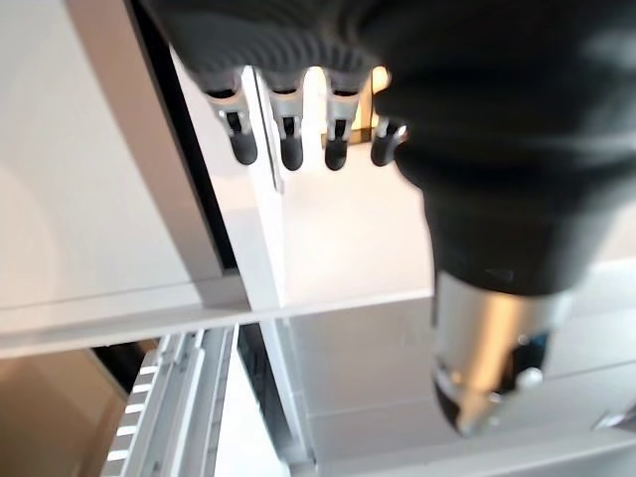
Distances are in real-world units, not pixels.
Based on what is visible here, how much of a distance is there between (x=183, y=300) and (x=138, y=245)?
0.280ft

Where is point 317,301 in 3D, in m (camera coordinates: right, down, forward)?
(-0.009, 0.054, 0.376)

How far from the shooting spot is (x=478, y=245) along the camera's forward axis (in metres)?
0.062

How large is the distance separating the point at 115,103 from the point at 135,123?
0.019 m

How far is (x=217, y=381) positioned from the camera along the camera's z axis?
426 millimetres

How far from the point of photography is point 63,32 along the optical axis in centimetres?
23.3

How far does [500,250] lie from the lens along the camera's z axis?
60 mm

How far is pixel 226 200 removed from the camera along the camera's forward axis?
0.942ft

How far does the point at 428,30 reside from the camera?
0.164 ft

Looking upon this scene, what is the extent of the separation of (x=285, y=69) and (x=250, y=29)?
0.046 feet

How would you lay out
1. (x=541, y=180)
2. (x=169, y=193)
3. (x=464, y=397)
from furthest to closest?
(x=169, y=193)
(x=464, y=397)
(x=541, y=180)

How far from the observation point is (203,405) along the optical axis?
397 mm

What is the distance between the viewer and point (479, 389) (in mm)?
80

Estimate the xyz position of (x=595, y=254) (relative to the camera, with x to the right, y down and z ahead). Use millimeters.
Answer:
(51, -1, 59)

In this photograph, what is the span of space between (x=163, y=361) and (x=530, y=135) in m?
0.517

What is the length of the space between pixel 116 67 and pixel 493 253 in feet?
1.024

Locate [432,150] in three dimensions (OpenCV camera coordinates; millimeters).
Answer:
(21, -21, 60)

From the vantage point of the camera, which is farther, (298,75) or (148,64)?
(148,64)

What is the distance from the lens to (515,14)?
43mm

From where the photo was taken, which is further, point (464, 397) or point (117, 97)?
point (117, 97)

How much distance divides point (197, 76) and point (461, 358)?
0.109m

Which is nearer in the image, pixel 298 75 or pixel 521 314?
pixel 521 314

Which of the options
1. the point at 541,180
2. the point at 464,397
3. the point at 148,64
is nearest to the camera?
the point at 541,180
